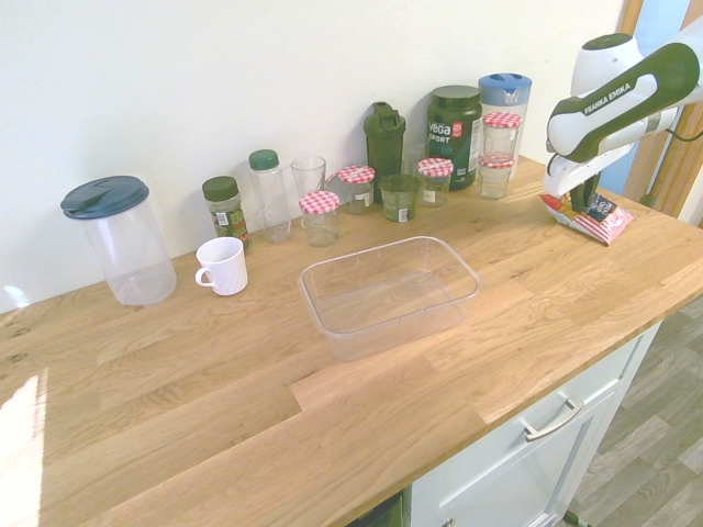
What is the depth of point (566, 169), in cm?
77.8
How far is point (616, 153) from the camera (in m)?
0.822
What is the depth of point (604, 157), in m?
0.813
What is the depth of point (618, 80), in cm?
53.0
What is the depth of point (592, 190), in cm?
87.7
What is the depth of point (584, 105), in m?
0.592
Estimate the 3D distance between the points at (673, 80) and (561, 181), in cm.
33.0
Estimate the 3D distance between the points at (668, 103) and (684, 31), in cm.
7.2
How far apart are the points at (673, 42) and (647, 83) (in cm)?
4.4
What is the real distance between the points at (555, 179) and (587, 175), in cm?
7.9
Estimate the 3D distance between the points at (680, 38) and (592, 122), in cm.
13.8
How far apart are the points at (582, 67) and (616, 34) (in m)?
0.063
